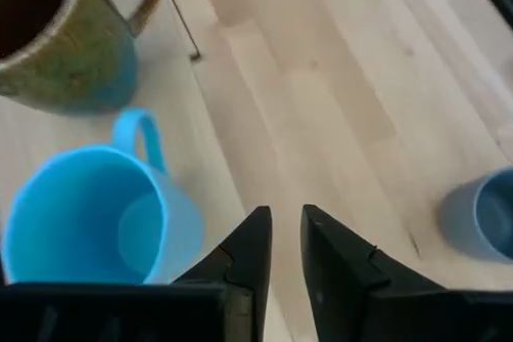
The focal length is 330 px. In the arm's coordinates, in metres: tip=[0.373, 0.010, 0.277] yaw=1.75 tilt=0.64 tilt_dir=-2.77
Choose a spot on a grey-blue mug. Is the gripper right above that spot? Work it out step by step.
Grey-blue mug: at (510, 214)
Going straight down, the gripper lands at: (297, 245)
Error right in the picture ≈ 0.227 m
Error up in the picture ≈ 0.028 m
Picture right, in the arm's axes = (cos(yaw), sin(yaw)) = (cos(1.75), sin(1.75)) = (-0.178, 0.984)
Picture up, in the arm's axes = (-sin(yaw), cos(yaw)) = (-0.984, -0.178)
Move = error right * picture right + error up * picture up = 0.227 * (-0.178, 0.984) + 0.028 * (-0.984, -0.178) = (-0.068, 0.218) m
Target = tip + move = (0.373, 0.010) + (-0.068, 0.218) = (0.305, 0.228) m
Distance to move = sqrt((-0.068)^2 + 0.218^2) = 0.228 m
Lined up (within 0.02 m)? 0.228 >= 0.02, so no
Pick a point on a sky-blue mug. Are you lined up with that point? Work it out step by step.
Sky-blue mug: at (86, 219)
Going straight down, the gripper lands at: (297, 245)
Error right in the picture ≈ -0.136 m
Error up in the picture ≈ 0.011 m
Picture right, in the arm's axes = (cos(yaw), sin(yaw)) = (cos(1.75), sin(1.75)) = (-0.178, 0.984)
Picture up, in the arm's axes = (-sin(yaw), cos(yaw)) = (-0.984, -0.178)
Move = error right * picture right + error up * picture up = -0.136 * (-0.178, 0.984) + 0.011 * (-0.984, -0.178) = (0.013, -0.136) m
Target = tip + move = (0.373, 0.010) + (0.013, -0.136) = (0.386, -0.126) m
Distance to move = sqrt(0.013^2 + (-0.136)^2) = 0.137 m
Lined up (within 0.02 m)? 0.137 >= 0.02, so no
